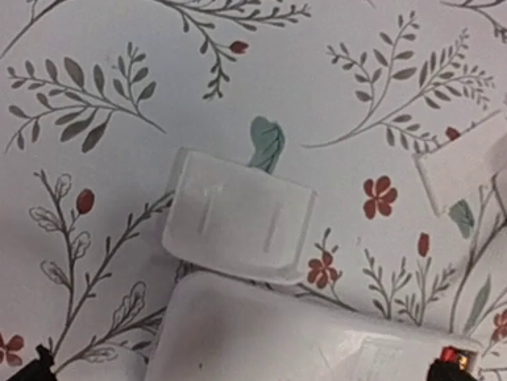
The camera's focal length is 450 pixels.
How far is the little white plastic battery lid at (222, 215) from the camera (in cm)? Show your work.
Real size: about 4.8 cm
Edge pixels: (173, 202), (304, 237)
Size in the image = sqrt((304 - 173)^2 + (237 - 202)^2) = 136 px
Depth = focal length * real size / size in the image = 450 * 4.8 / 136 = 15.9 cm
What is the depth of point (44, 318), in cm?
13.1
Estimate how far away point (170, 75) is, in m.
0.15
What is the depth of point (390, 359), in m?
0.14
